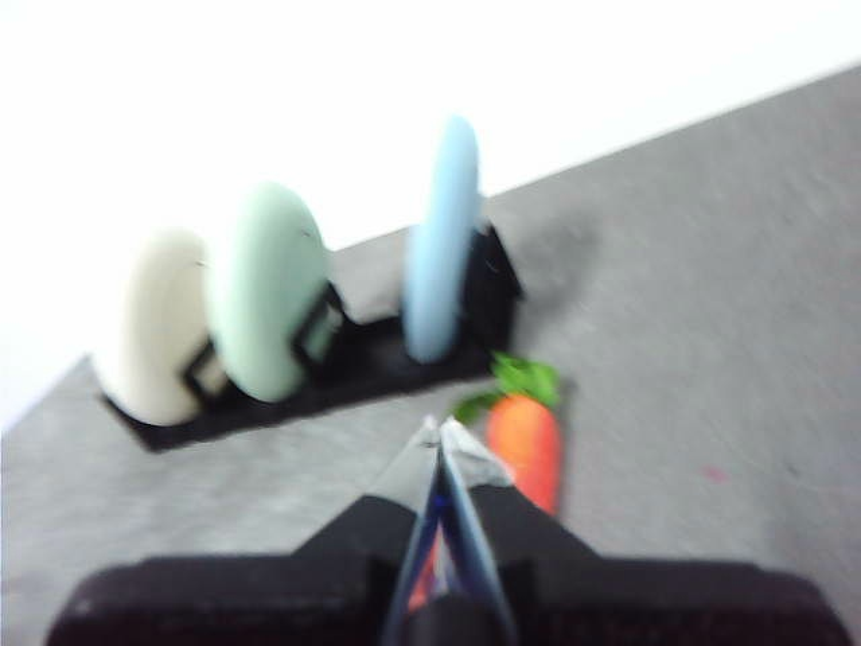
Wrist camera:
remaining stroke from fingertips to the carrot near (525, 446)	19 cm
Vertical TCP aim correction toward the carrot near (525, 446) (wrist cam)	down
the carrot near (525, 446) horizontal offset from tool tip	right 5 cm
